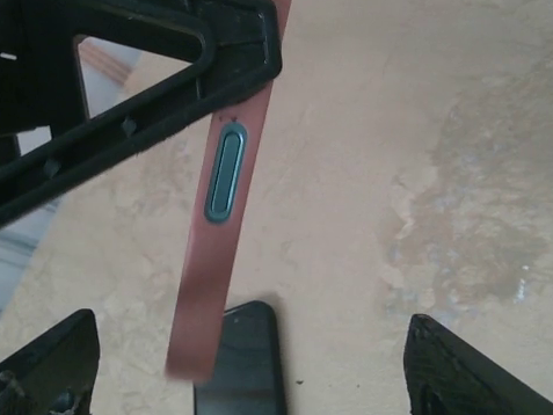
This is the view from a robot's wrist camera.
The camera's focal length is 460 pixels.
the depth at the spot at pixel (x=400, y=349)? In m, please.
0.257 m
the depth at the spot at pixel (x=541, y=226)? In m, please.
0.236 m
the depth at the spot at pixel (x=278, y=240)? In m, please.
0.341 m
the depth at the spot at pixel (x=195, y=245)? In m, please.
0.094 m
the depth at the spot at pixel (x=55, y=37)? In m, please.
0.117 m
